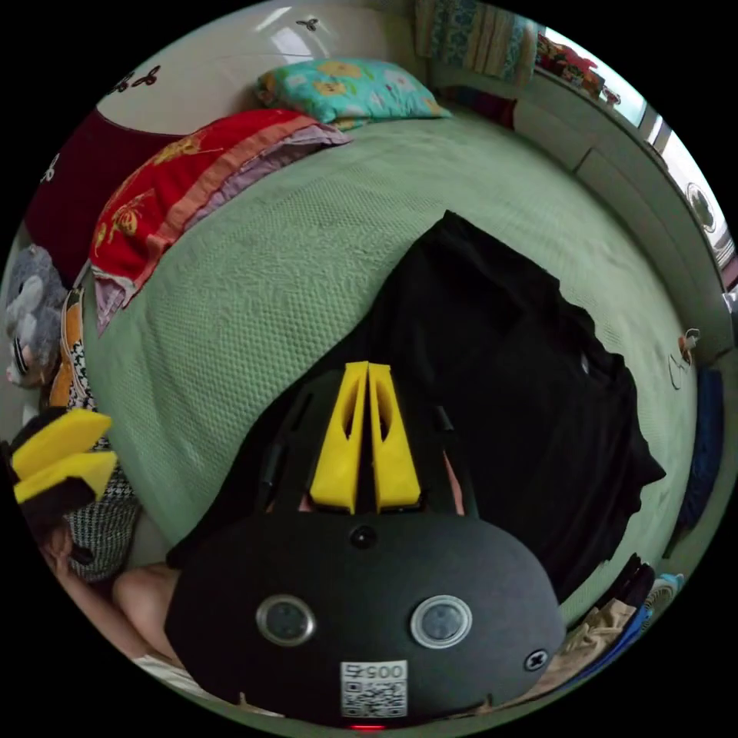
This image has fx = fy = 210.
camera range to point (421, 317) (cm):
20
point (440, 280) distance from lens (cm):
21
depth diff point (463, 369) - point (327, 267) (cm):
-4
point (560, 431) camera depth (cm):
18
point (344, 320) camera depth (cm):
21
